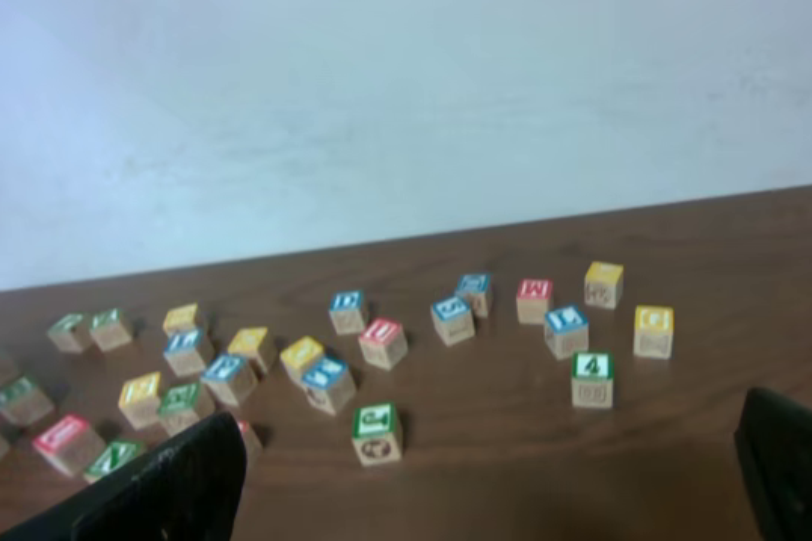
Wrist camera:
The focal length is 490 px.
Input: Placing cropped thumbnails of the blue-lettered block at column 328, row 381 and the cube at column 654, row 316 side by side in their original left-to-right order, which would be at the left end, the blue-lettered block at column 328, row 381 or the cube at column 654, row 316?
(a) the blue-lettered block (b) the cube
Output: a
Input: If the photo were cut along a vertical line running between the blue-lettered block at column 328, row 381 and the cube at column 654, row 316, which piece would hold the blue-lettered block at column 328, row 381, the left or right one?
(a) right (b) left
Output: b
